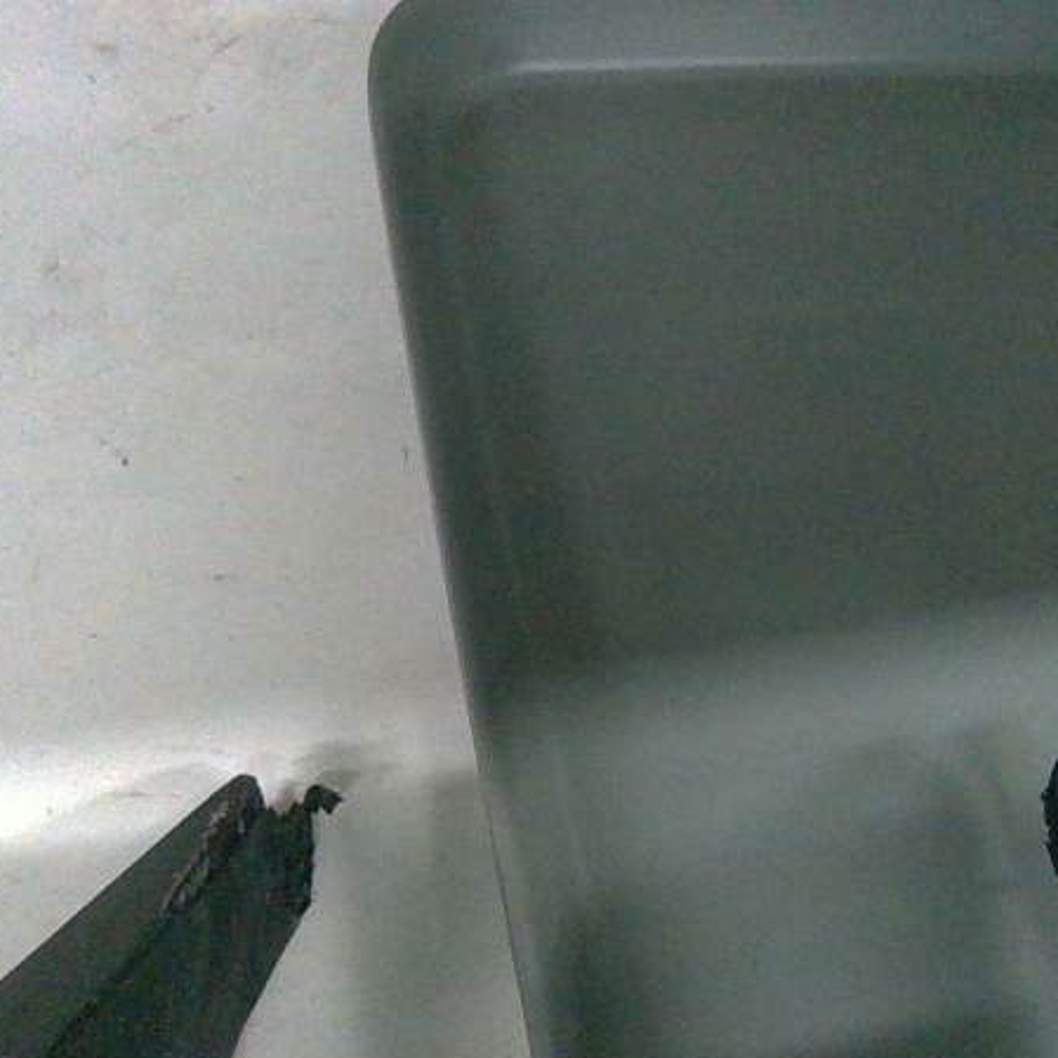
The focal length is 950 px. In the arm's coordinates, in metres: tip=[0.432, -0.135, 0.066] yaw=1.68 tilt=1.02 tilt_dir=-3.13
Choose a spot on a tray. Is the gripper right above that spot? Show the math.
Tray: pixel (856, 470)
Where the gripper would land: (621, 819)
Gap right in the image ~ 0.037 m
Gap up in the image ~ 0.051 m
Image right, in the arm's axes = (cos(yaw), sin(yaw)) = (cos(1.68), sin(1.68)) = (-0.109, 0.994)
Image up, in the arm's axes = (-sin(yaw), cos(yaw)) = (-0.994, -0.109)
Move = gap right * image right + gap up * image up = 0.037 * (-0.109, 0.994) + 0.051 * (-0.994, -0.109) = (-0.055, 0.031) m
New position = tip + move = (0.432, -0.135) + (-0.055, 0.031) = (0.377, -0.104) m
Distance to move = sqrt((-0.055)**2 + 0.031**2) = 0.063 m
Lined up (within 0.02 m)? 0.063 >= 0.02, so no
